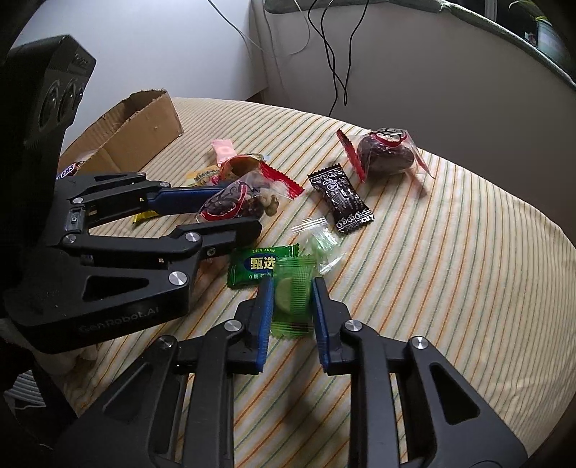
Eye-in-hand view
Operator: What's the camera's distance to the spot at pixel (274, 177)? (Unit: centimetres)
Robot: 14.2
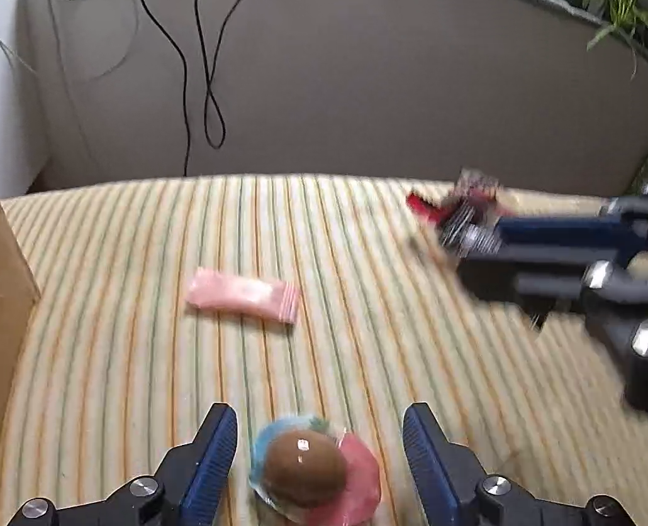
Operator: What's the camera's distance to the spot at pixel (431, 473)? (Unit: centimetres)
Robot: 8.1
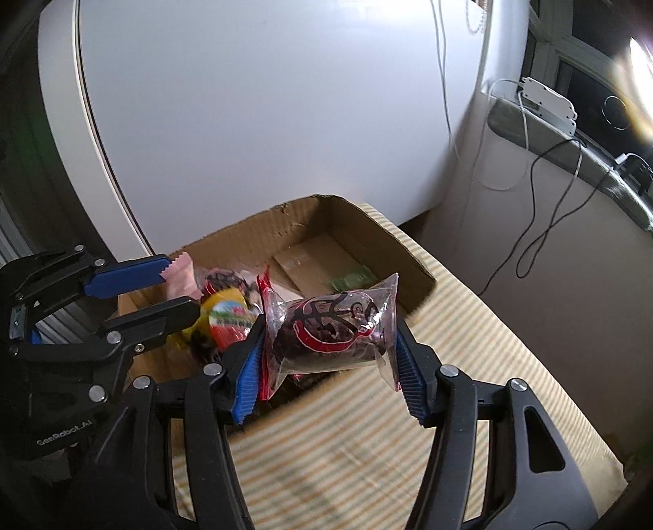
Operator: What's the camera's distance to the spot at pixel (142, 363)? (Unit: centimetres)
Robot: 15.8
